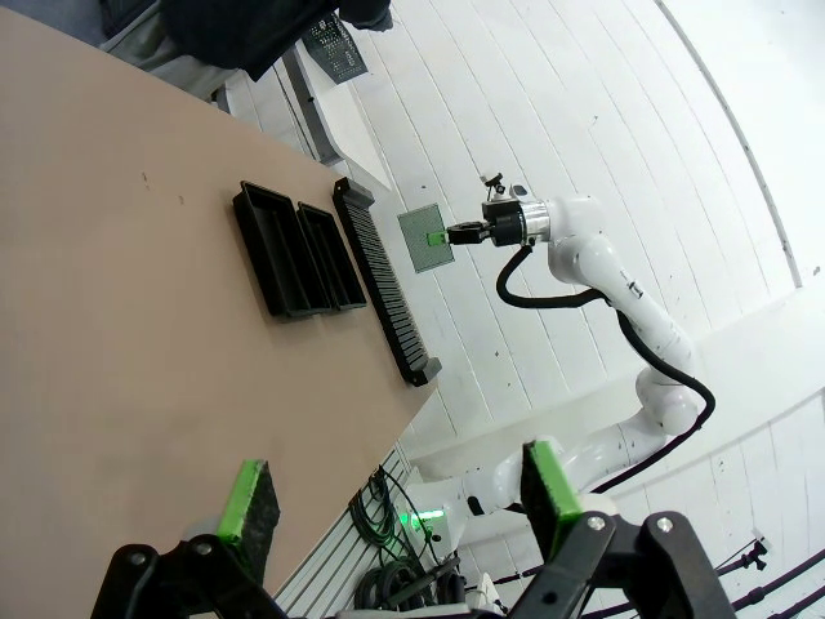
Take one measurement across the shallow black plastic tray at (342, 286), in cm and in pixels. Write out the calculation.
Real span ≈ 18.5 cm
Opposite edges: (311, 206), (351, 307)
Span in the image = √((351 - 311)² + (307 - 206)²) = 109 px
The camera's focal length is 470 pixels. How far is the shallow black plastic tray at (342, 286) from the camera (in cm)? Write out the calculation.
Depth = focal length · real span / span in the image = 470 · 18.5 / 109 = 79.8 cm
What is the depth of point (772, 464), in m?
1.81
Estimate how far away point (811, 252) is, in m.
1.71
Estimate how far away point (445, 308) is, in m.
2.15
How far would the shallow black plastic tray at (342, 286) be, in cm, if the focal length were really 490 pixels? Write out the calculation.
Depth = focal length · real span / span in the image = 490 · 18.5 / 109 = 83.2 cm
